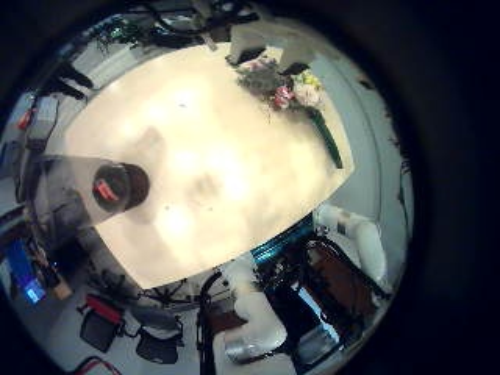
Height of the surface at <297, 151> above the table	0 cm
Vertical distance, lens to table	31 cm
